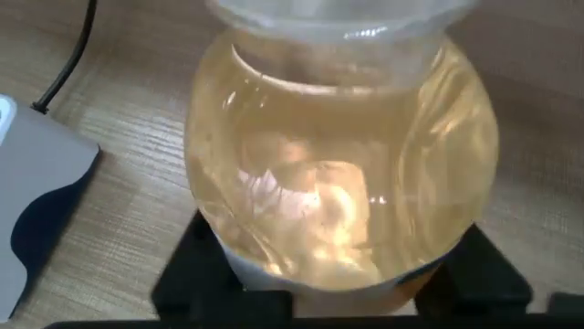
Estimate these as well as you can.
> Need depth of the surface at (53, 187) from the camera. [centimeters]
16 centimeters
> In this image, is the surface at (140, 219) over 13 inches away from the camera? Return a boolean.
false
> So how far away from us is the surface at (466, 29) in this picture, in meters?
0.24 meters
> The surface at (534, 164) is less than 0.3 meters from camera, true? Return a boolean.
true
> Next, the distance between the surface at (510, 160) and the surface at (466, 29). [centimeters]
11 centimeters
